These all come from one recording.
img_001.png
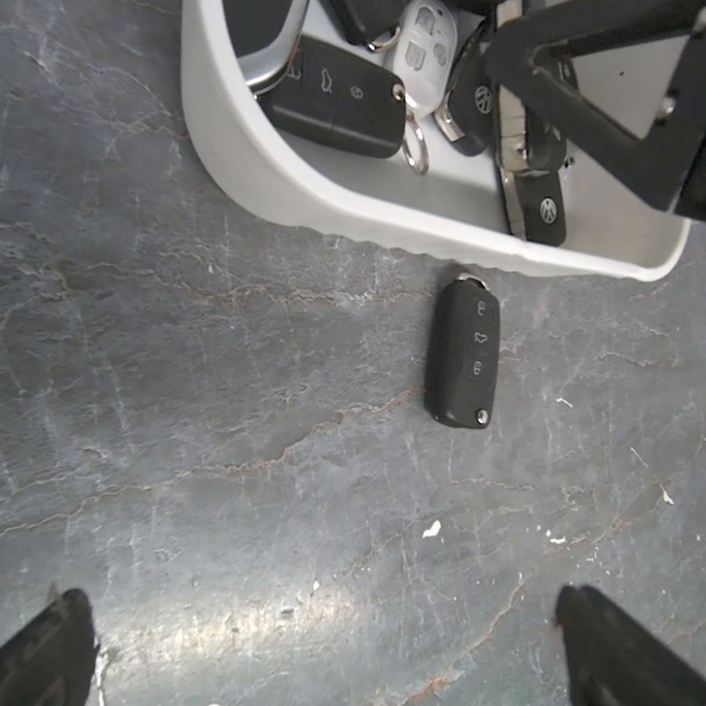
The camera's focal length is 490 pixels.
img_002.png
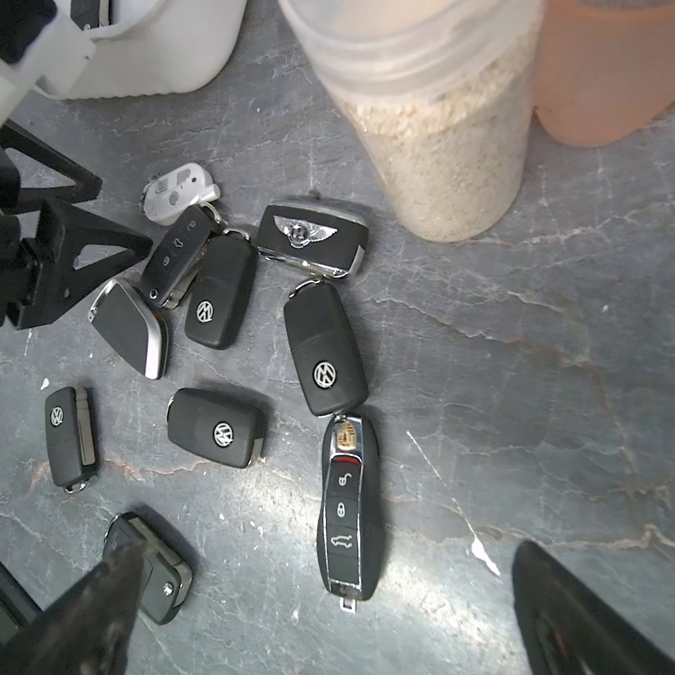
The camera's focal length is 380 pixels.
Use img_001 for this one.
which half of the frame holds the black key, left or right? Right
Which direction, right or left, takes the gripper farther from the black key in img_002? Right
